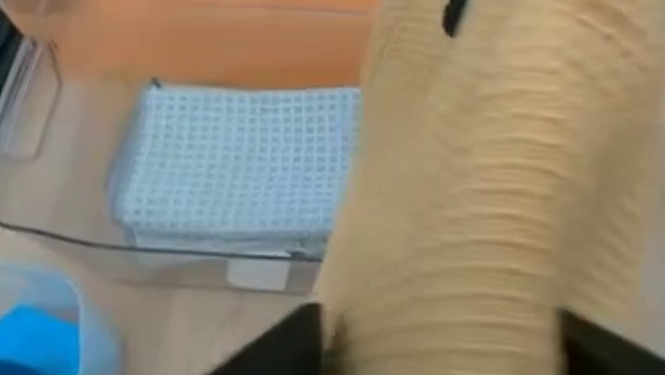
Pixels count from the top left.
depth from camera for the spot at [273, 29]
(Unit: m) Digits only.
0.404
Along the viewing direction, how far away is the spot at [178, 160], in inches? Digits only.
13.8
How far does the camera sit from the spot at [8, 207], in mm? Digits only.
399
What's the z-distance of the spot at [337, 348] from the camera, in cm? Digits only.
9.8
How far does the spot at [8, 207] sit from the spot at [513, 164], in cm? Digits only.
39.4
